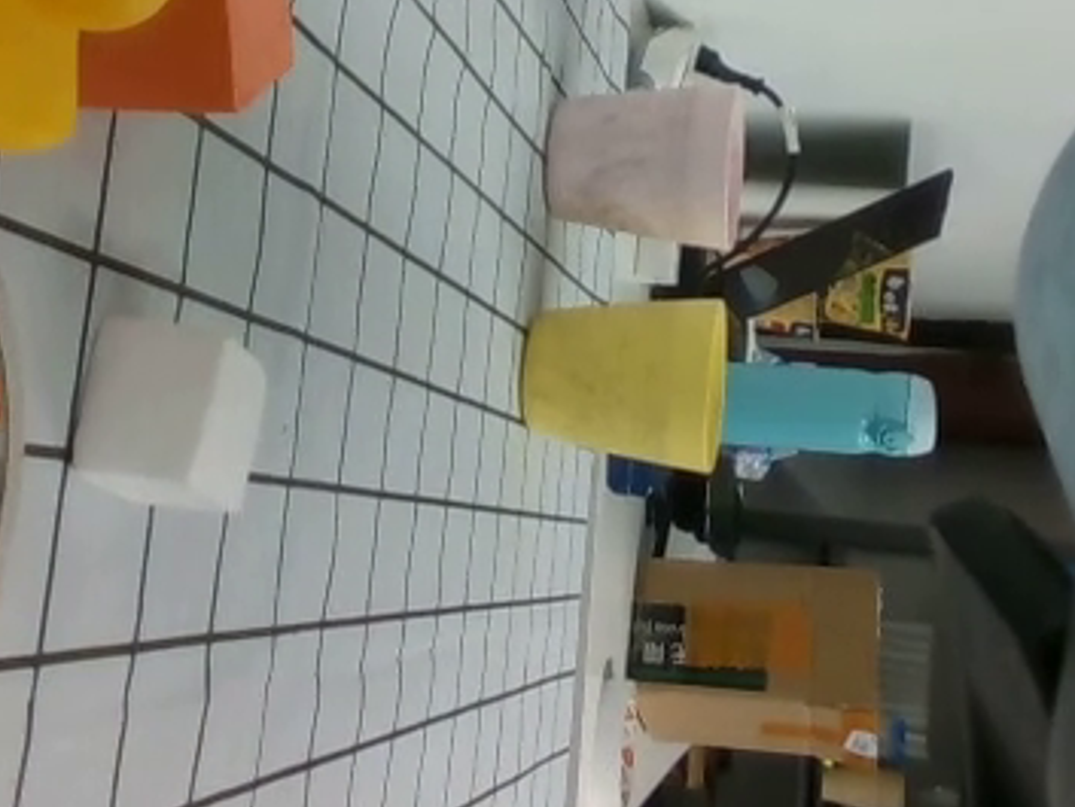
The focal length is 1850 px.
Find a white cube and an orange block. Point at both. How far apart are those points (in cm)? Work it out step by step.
White cube: at (172, 400), depth ~ 37.9 cm
Orange block: at (214, 50), depth ~ 35.5 cm
Difference in the image plane ~ 7.1 cm
Depth difference = 37.9 - 35.5 = 2.4 cm
Straight-line distance = sqrt(difference in the image plane**2 + depth difference**2) = sqrt(7.1**2 + 2.4**2) = 7.5 cm
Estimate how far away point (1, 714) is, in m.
0.35
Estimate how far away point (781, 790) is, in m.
2.28
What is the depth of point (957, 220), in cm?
198.4
